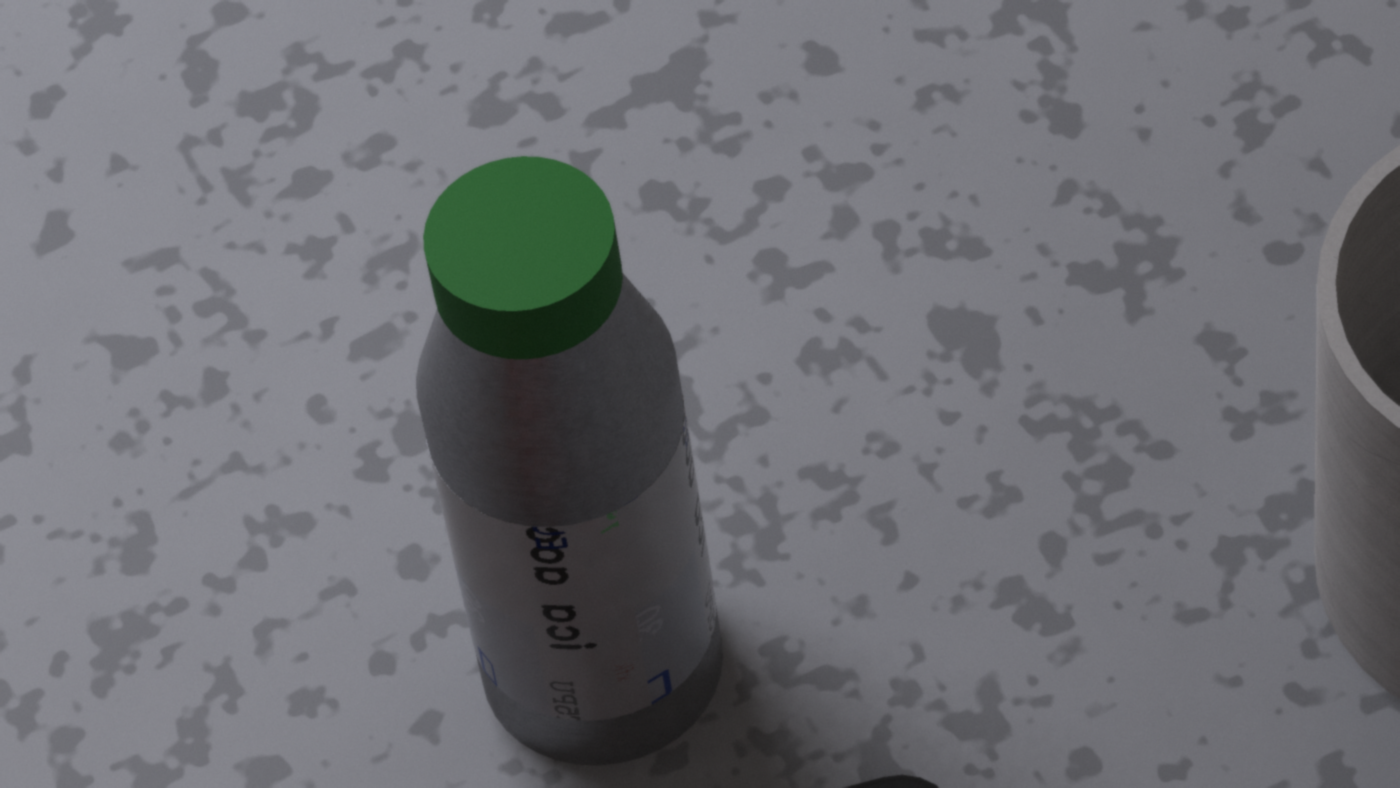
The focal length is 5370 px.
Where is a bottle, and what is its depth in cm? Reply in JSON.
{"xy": [564, 469], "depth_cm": 85.4}
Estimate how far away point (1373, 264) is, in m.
0.900
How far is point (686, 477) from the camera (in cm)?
88.2
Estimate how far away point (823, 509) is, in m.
0.953
